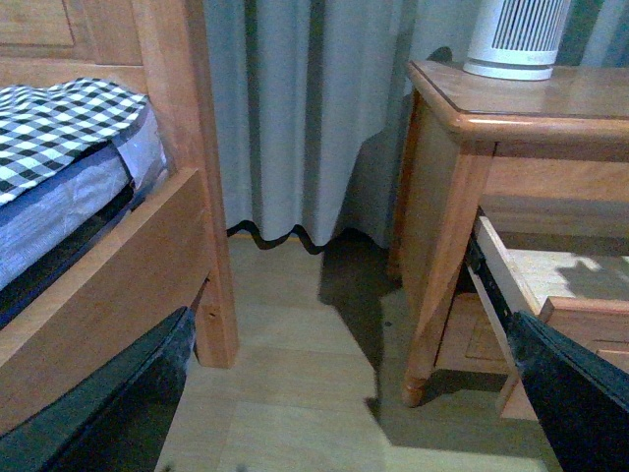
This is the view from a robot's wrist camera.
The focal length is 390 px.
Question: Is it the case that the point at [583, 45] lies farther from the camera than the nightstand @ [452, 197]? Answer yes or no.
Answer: Yes

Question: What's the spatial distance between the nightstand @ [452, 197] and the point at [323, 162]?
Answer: Approx. 0.504 m

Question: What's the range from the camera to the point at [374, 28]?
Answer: Approx. 0.779 m

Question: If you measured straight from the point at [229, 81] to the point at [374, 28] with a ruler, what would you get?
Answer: Approx. 0.314 m

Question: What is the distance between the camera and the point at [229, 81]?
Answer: Approx. 0.815 m

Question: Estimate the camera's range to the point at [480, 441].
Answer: Approx. 0.595 m

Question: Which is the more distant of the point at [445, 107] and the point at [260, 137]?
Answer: The point at [260, 137]

